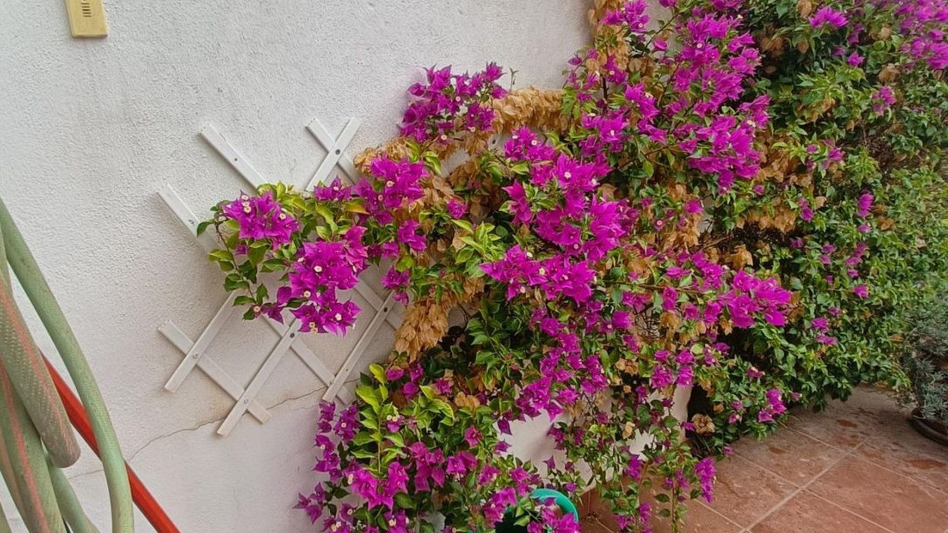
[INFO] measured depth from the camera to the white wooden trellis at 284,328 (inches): 43
